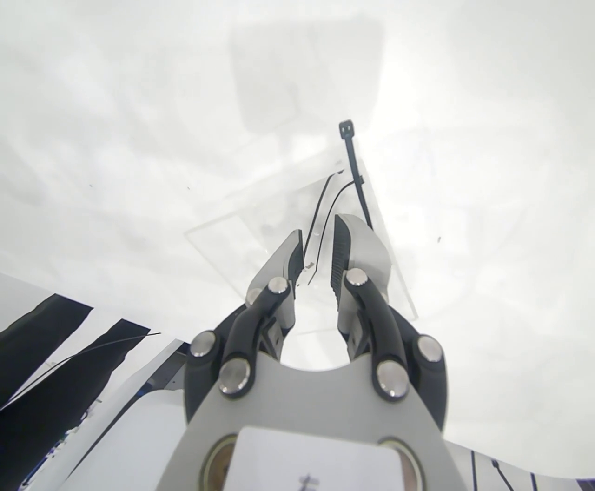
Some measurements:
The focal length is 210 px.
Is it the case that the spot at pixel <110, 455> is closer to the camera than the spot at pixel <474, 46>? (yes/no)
No.
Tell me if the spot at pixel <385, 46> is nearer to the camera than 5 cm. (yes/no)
No.
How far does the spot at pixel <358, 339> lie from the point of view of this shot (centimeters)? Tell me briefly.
About 7.2 cm.
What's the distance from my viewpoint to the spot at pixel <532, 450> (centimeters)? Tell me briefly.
Somewhere near 28.2 cm.
